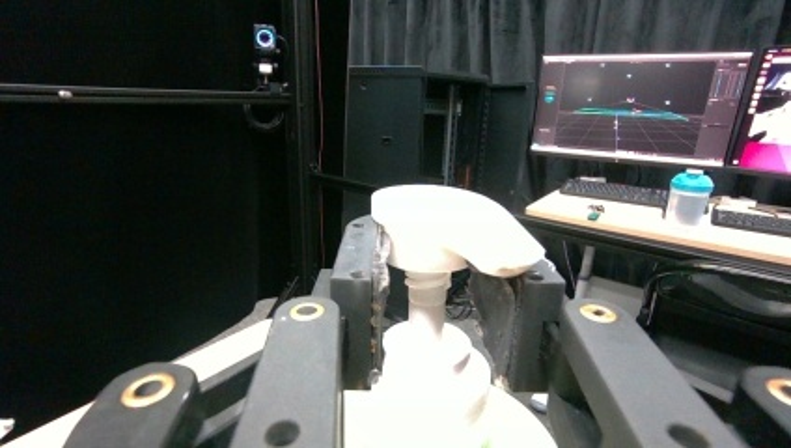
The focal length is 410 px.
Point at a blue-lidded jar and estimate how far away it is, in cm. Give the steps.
Location: (687, 196)
Edge pixels: (685, 224), (694, 171)
Size in the image = √((694 − 685)² + (224 − 171)²) = 54 px
Physical size ≈ 14.1 cm
Depth = focal length × physical size / size in the image = 410 × 14.1 / 54 = 107.1 cm
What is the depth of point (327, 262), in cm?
176.5
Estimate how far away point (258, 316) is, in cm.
173.7
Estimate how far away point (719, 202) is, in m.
1.29
